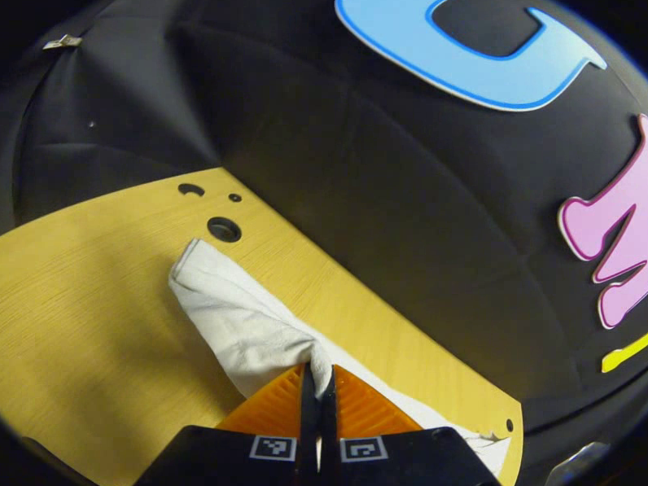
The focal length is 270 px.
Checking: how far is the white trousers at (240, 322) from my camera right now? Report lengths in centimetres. Approximately 15.3 cm.
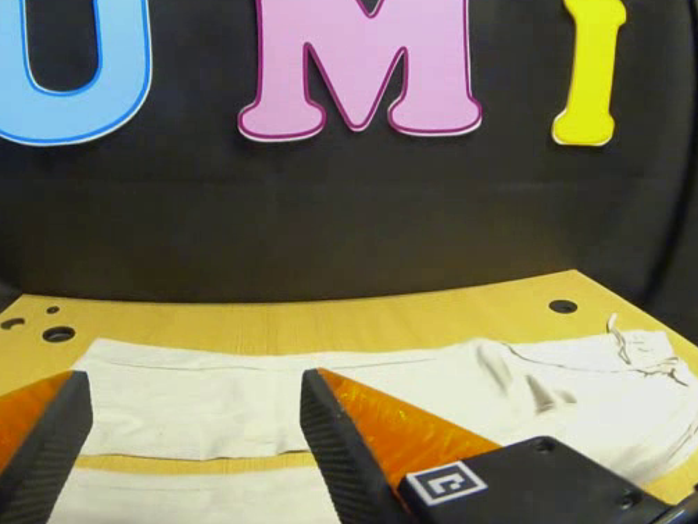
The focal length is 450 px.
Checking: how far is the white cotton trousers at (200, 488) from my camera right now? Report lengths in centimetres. Approximately 36.8 cm.
